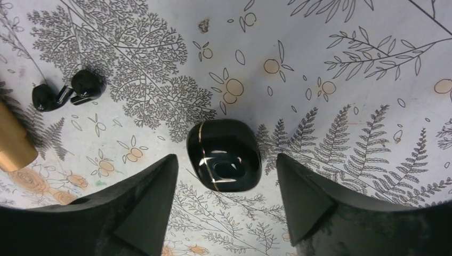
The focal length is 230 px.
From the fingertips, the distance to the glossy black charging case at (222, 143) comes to 2.0 centimeters.
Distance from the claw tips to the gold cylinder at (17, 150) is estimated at 15.8 centimeters.
